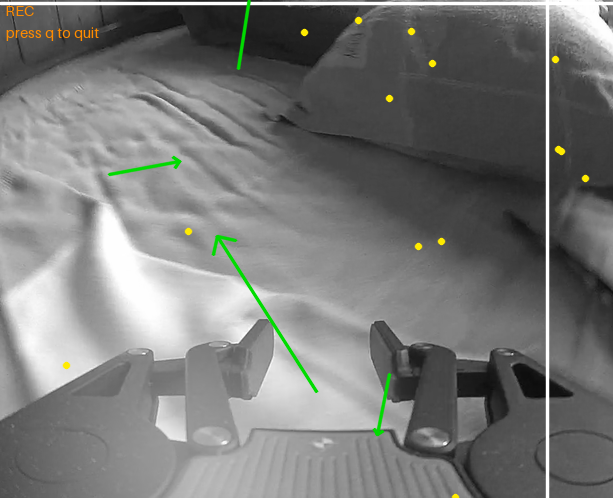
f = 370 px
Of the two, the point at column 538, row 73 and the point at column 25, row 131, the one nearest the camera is the point at column 538, row 73.
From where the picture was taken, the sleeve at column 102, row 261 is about 24 cm away.
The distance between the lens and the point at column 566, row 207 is 29 cm.
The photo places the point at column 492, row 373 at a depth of 8 cm.
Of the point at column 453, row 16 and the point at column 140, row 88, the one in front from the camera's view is the point at column 453, row 16.
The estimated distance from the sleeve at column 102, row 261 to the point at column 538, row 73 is 40 cm.
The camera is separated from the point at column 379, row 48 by 35 cm.
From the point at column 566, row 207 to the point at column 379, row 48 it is 25 cm.
